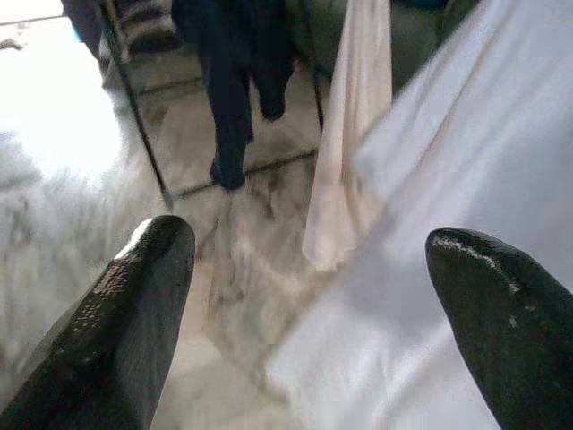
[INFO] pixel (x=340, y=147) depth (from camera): 591 mm.
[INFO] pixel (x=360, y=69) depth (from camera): 522 mm.
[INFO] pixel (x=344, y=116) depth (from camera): 562 mm.
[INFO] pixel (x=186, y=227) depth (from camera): 96 mm.
